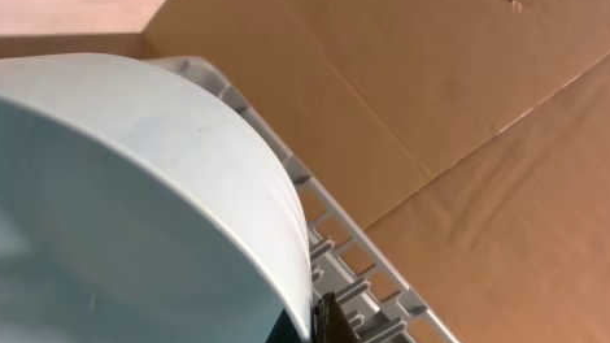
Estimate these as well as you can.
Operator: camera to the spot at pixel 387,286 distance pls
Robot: approximately 46.1 centimetres
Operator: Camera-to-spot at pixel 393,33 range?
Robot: approximately 50.5 centimetres
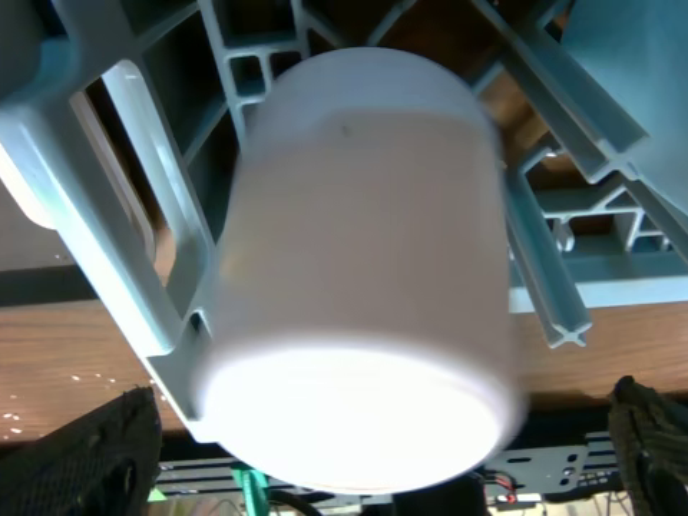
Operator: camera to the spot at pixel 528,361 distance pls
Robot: approximately 27.7 centimetres
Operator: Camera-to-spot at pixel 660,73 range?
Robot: approximately 9.8 centimetres
